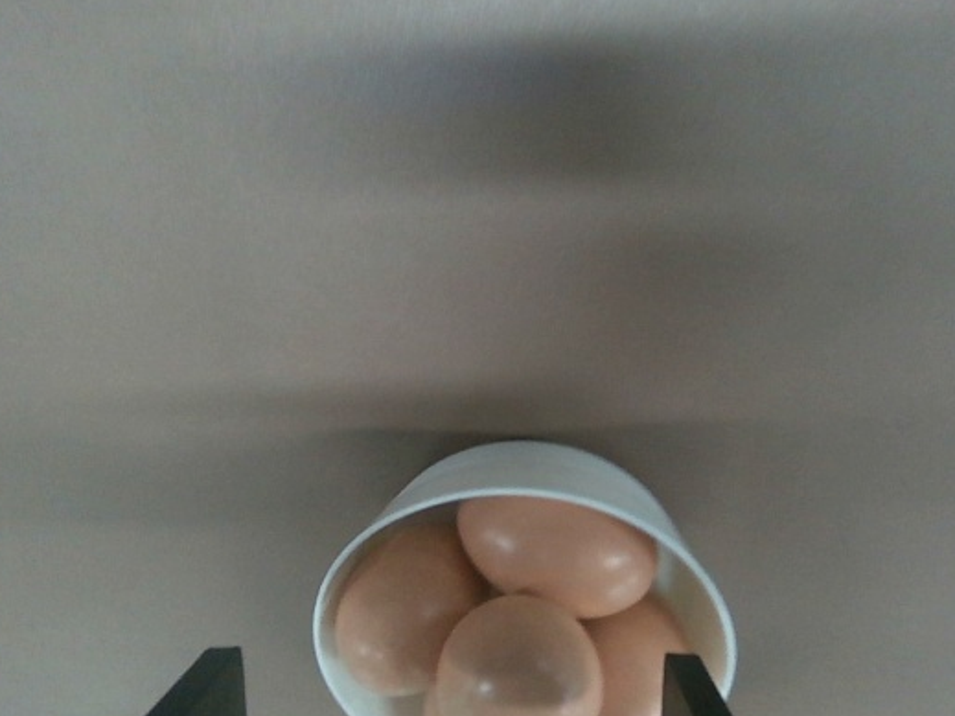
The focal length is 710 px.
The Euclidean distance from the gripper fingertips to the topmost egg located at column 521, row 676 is 1.0 inches.
